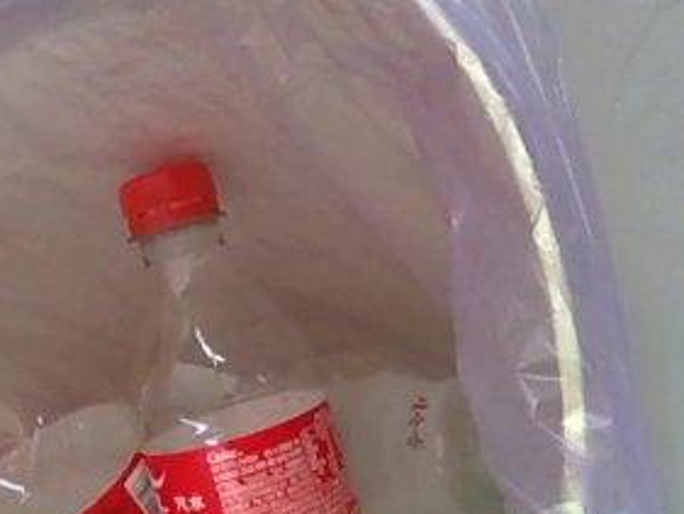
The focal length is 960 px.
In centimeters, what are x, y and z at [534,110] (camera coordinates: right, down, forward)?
(3.0, -2.2, 14.9)

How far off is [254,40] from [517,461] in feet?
0.48

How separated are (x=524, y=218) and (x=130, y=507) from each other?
0.21 metres

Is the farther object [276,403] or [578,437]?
[276,403]

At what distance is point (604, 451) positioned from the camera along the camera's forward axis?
0.12m

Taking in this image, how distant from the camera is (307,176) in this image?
0.30m

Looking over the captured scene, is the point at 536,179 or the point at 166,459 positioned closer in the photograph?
the point at 536,179

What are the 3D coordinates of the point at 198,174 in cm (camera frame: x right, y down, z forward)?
(-4.6, -2.6, 30.9)

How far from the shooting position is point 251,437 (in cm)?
29.0

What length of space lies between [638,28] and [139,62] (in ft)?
0.93

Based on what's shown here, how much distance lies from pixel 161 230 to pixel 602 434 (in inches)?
8.52

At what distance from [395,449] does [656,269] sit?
167 millimetres

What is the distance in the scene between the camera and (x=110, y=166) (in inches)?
12.61

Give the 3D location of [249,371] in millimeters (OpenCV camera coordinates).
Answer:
(-29, 37, 306)

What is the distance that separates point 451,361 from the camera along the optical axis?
0.34 metres

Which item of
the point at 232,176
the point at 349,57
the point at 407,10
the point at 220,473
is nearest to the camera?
the point at 407,10

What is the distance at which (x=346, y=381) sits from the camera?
1.115ft

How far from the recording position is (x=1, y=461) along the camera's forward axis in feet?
1.02

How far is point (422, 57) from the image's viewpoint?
0.17 m

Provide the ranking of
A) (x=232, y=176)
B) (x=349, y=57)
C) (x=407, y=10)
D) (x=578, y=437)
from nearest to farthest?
(x=578, y=437), (x=407, y=10), (x=349, y=57), (x=232, y=176)

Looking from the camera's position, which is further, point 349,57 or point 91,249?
point 91,249

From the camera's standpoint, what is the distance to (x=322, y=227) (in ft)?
1.07

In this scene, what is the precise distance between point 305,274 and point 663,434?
0.574ft
